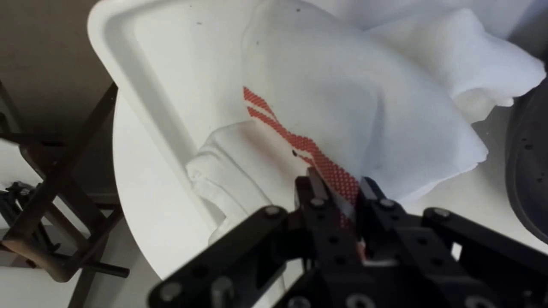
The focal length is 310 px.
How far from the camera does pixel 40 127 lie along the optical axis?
1333 mm

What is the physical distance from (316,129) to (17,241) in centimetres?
79.4

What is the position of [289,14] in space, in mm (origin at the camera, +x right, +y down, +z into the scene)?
(8, -78, 174)

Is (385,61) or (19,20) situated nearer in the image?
(385,61)

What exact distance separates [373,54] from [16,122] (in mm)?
1607

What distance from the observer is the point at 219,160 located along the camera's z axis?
0.194 meters

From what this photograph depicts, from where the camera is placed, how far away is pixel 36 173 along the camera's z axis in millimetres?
854

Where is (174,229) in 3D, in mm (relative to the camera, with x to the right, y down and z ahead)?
(-137, 101, 426)

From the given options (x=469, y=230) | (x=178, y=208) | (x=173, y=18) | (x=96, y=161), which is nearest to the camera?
(x=469, y=230)

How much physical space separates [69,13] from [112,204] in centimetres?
68.2

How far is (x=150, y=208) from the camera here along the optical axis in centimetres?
40.2

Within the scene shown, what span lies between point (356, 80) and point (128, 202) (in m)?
0.342

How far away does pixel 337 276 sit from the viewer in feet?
0.265

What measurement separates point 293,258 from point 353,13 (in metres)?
0.196

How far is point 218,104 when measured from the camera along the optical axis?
11.70 inches

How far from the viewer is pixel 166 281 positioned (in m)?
0.087

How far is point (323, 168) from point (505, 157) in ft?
0.716

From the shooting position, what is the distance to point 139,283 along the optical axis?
1.276 m

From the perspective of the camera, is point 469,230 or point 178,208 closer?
point 469,230

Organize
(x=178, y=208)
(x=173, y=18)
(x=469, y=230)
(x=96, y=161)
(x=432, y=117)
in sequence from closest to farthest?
(x=469, y=230) < (x=432, y=117) < (x=173, y=18) < (x=178, y=208) < (x=96, y=161)

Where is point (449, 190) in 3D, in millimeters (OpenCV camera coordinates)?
(188, 38, 339)

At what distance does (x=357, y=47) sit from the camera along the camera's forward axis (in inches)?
6.44

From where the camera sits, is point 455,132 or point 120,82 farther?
point 120,82
